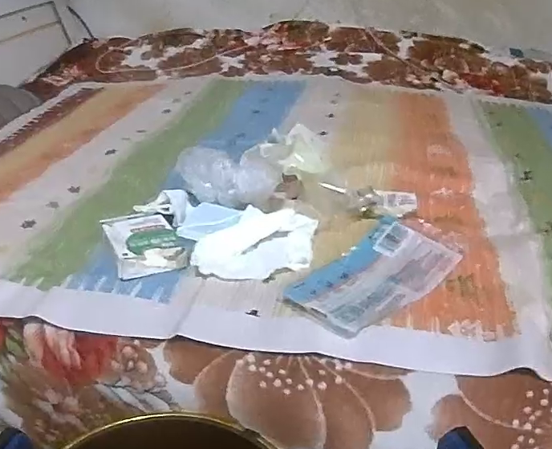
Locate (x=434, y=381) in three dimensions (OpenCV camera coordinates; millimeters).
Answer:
(128, 121, 365)

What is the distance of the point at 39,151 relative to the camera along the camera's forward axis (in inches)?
33.45

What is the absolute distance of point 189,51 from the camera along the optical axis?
1.397m

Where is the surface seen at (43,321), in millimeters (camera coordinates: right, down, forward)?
(-230, 92, 443)

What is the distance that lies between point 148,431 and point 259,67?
1.054 meters

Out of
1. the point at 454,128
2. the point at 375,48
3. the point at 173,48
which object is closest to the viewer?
the point at 454,128

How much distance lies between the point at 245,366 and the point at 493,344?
0.703 feet

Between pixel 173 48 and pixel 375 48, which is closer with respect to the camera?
pixel 375 48

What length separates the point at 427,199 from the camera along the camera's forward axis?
621mm

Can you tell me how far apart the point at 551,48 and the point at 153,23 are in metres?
1.267

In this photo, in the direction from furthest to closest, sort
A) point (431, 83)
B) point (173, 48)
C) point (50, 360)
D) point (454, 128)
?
1. point (173, 48)
2. point (431, 83)
3. point (454, 128)
4. point (50, 360)

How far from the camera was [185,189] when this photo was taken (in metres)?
0.662

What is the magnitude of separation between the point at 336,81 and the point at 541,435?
0.943 metres

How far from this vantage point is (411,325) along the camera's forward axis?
0.408 meters

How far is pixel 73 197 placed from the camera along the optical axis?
2.173 feet

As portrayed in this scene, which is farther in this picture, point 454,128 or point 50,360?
point 454,128

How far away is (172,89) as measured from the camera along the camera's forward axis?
1.147 m

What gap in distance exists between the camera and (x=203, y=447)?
1.345 ft

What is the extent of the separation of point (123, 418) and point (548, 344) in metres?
0.403

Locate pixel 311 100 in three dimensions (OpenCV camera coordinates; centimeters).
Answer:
(7.6, -25.9, 100.3)

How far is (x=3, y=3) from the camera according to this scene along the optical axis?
1330 millimetres

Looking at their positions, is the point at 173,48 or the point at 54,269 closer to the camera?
the point at 54,269

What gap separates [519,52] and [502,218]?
937 millimetres
